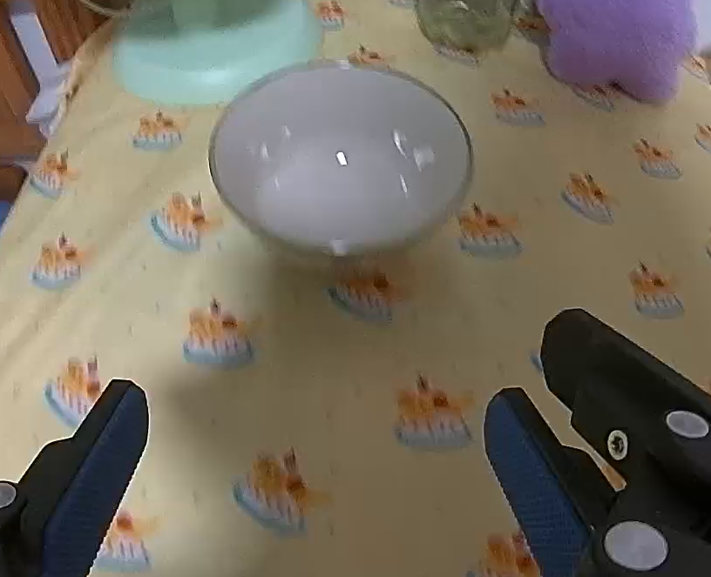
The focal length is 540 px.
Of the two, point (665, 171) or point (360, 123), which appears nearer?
point (360, 123)

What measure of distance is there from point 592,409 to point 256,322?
0.703 ft

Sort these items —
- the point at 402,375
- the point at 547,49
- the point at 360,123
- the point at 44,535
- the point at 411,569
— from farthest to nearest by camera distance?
the point at 547,49
the point at 360,123
the point at 402,375
the point at 411,569
the point at 44,535

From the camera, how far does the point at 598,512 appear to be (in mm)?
67

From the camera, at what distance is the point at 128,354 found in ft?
0.86

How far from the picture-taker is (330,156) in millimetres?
293

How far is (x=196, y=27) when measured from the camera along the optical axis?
0.36 meters

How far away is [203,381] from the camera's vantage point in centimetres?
25.9

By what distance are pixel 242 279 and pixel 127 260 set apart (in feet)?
0.23

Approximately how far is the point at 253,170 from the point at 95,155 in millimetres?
140

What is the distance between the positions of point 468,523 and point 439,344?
93mm

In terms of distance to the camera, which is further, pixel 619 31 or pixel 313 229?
pixel 619 31

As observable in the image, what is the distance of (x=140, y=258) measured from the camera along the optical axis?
291 mm

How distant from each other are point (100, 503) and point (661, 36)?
43.0cm

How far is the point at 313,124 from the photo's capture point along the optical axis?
0.29 metres

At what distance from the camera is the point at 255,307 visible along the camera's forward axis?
0.28 meters

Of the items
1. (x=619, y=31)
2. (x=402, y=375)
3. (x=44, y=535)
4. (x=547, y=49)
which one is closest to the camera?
(x=44, y=535)

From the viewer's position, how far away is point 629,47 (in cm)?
33.6

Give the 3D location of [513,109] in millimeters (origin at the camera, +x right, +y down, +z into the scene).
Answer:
(118, -129, 365)

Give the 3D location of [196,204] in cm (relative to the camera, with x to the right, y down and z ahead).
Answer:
(-9.6, -5.1, 31.1)

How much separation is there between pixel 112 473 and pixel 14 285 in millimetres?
246

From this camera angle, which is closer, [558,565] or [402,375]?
[558,565]

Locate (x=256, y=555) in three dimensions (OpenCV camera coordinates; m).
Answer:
(-0.043, 0.123, 0.220)
